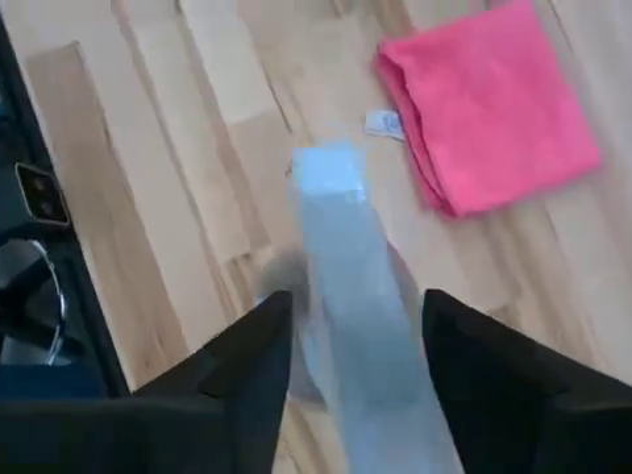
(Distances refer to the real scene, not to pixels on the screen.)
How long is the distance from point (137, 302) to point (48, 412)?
0.321m

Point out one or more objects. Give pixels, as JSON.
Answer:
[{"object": "clear bottle", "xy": [353, 290]}]

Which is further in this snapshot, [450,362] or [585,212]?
[585,212]

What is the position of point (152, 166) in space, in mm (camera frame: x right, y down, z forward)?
(-131, -56, 342)

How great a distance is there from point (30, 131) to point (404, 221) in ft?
1.013

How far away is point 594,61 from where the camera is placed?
364mm

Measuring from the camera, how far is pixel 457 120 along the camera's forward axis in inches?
12.82

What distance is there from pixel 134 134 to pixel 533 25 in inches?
13.07

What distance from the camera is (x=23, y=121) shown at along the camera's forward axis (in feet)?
1.124

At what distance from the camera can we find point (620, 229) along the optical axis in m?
0.351

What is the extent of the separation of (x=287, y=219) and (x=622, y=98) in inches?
12.05

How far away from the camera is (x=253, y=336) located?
0.075 m

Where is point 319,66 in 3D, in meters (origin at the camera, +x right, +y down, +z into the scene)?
(0.003, -0.142, 0.356)

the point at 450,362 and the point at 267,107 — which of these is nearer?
the point at 450,362

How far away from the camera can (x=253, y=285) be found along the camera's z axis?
0.336 meters

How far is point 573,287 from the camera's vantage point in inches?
13.57

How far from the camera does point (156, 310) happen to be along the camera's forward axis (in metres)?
0.331
